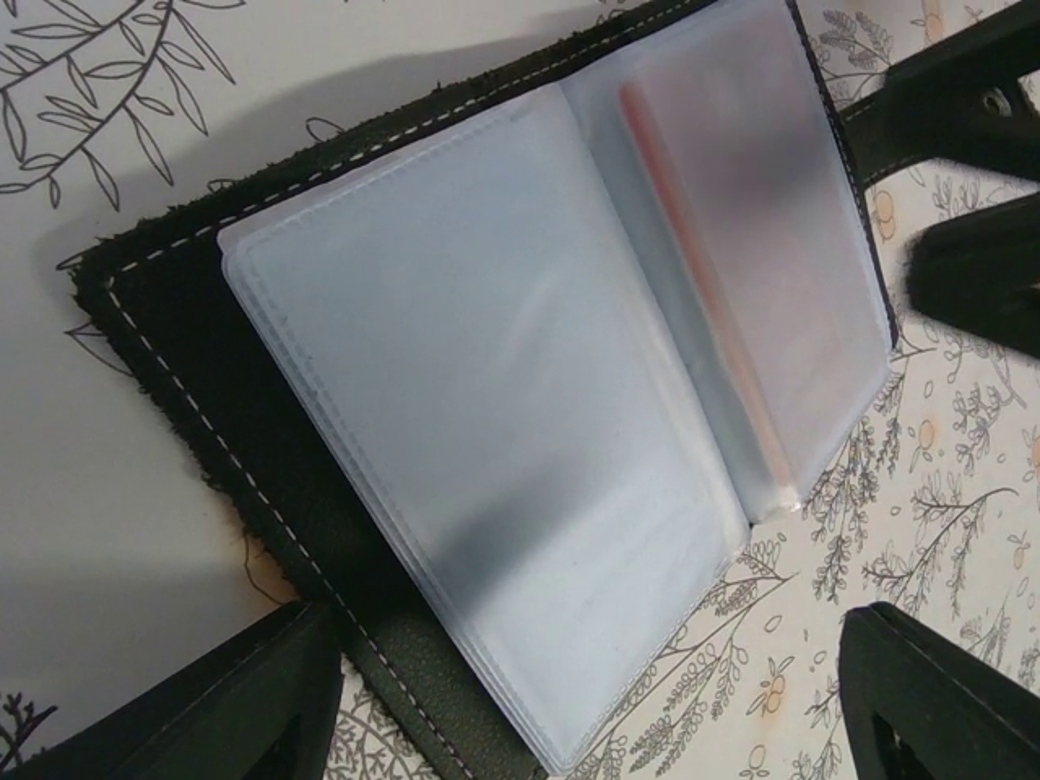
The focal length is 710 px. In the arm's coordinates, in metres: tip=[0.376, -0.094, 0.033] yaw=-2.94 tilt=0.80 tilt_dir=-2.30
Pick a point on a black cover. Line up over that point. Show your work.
Black cover: pixel (156, 299)
Going straight down, the gripper lands at: (525, 614)
Gap right in the image ~ -0.048 m
Gap up in the image ~ 0.046 m
Image right, in the arm's axes = (cos(yaw), sin(yaw)) = (cos(-2.94), sin(-2.94)) = (-0.980, -0.200)
Image up, in the arm's axes = (-sin(yaw), cos(yaw)) = (0.200, -0.980)
Move = gap right * image right + gap up * image up = -0.048 * (-0.980, -0.200) + 0.046 * (0.200, -0.980) = (0.056, -0.035) m
New position = tip + move = (0.376, -0.094) + (0.056, -0.035) = (0.432, -0.129) m
Length of the move = sqrt(0.056**2 + (-0.035)**2) = 0.066 m
Already lined up (within 0.02 m)? 0.066 >= 0.02, so no
